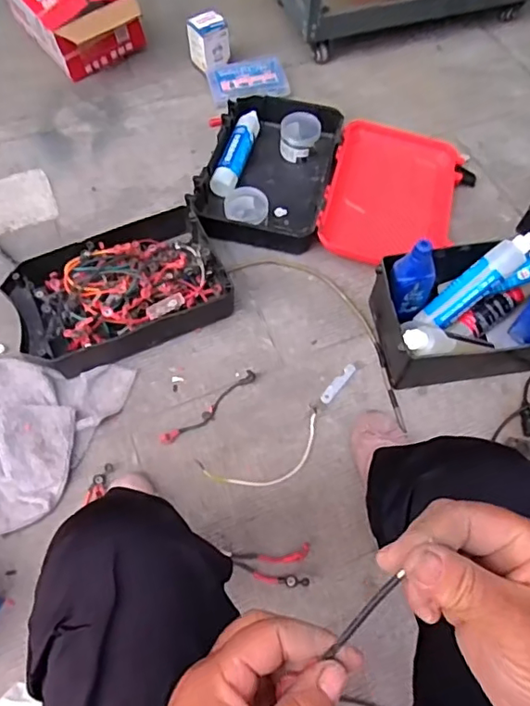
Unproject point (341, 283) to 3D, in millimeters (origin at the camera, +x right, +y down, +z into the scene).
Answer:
(144, -132, 1042)

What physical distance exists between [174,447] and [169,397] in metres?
0.089

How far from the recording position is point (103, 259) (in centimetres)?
98.2

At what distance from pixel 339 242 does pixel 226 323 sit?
0.259m

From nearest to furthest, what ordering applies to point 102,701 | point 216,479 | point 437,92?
point 102,701, point 216,479, point 437,92

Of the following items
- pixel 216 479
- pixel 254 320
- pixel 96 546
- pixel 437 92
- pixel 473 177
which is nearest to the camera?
pixel 96 546

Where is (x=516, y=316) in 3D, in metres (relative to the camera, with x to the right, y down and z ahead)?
(0.437, -0.064, 0.959)

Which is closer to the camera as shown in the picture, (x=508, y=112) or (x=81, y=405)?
(x=81, y=405)

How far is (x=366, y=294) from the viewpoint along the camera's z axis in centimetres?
102.1

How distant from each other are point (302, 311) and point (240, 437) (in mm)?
266

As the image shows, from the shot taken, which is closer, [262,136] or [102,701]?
[102,701]

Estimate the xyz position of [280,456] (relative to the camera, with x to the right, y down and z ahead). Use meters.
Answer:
(0.024, 0.165, 0.882)

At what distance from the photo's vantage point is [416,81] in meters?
1.327

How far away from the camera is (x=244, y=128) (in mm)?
1162

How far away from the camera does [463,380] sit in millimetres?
943

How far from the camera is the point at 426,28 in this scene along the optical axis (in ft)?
4.469

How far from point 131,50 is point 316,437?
3.473 feet

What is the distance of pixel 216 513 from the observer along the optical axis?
84.5 centimetres

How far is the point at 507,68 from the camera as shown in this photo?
1.291m

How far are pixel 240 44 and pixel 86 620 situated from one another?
155.0cm

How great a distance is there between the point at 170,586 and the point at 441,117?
4.091ft

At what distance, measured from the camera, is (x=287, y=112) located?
1.183 m
